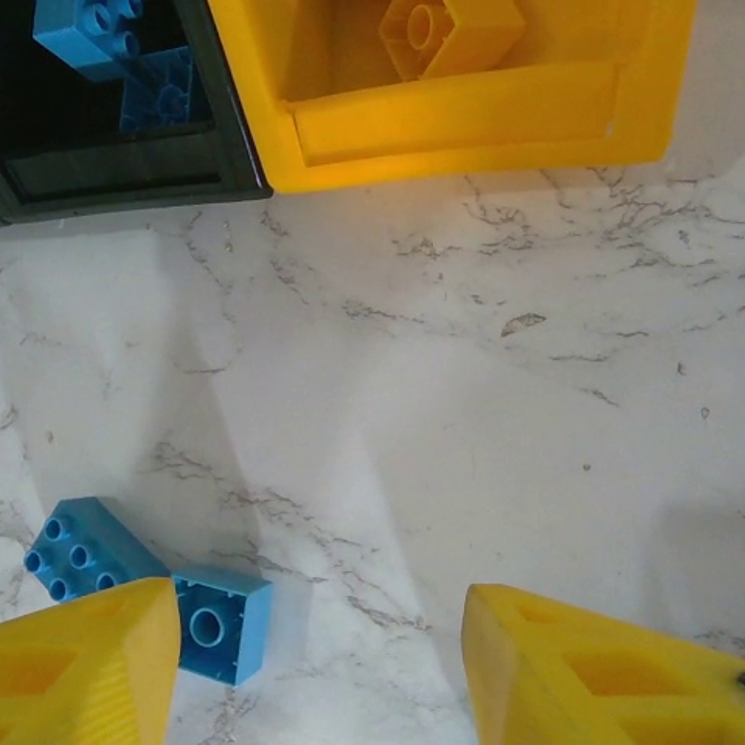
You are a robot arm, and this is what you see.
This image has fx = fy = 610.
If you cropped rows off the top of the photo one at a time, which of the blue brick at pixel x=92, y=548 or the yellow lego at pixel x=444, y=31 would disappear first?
The yellow lego
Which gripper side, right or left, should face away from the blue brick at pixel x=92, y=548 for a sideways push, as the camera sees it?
Right
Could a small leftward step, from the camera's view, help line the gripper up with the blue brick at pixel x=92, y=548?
Yes
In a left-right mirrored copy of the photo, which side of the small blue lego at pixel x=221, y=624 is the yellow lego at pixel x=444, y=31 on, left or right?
Left
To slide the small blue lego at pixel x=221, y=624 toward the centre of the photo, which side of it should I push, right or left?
Left
